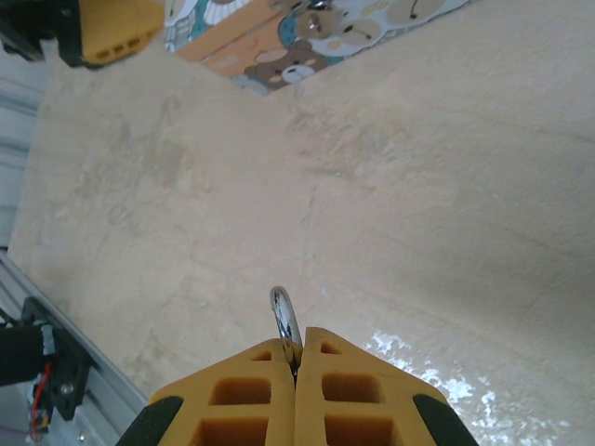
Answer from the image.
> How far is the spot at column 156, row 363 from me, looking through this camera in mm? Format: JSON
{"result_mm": 303}
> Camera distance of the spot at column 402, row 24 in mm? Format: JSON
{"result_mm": 192}
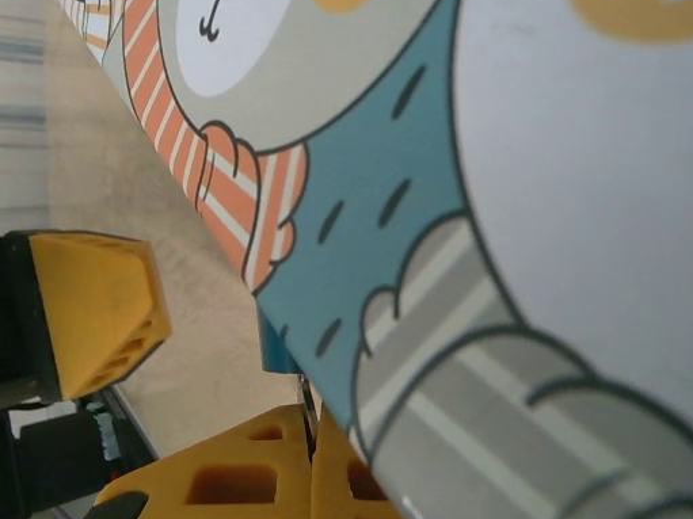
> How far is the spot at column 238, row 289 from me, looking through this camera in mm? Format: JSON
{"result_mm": 238}
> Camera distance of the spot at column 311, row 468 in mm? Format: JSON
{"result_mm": 71}
